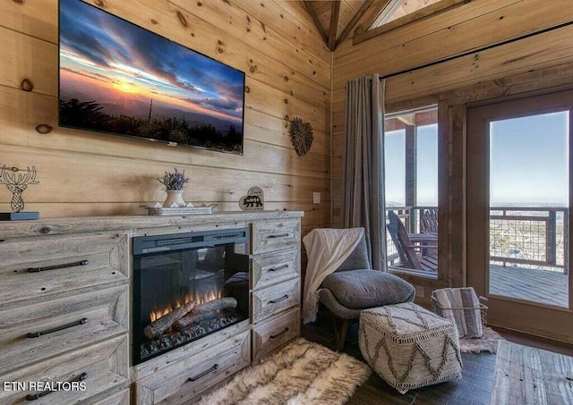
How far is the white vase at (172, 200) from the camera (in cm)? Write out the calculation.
Opposite edges: (162, 204), (186, 204)
Real size ≈ 13.8 cm
Size in the image = 186 - 162 = 24 px
Focal length ≈ 280 px
Distance = focal length × real size / size in the image = 280 × 13.8 / 24 = 161.0 cm
